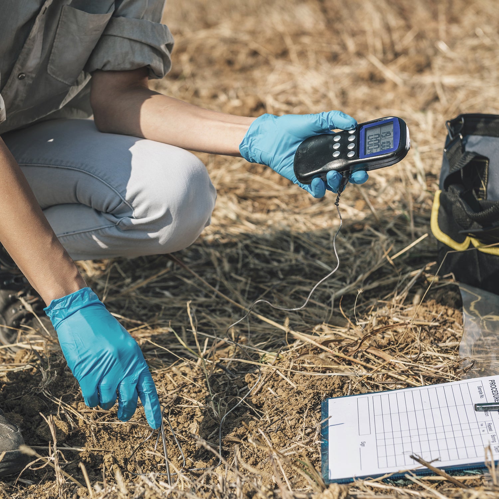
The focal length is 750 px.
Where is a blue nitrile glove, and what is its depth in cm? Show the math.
Position in the image: (103, 356)
Edges: (63, 297), (154, 428)
Span in pixels = sqrt((154 - 63)**2 + (428 - 297)**2) = 160 px
True span ~ 19.0 cm
Distance = focal length * true span / span in pixels = 750 * 19.0 / 160 = 89.1 cm
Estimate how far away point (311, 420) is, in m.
0.927
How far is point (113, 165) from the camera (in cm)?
106.0
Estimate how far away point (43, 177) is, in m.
1.085
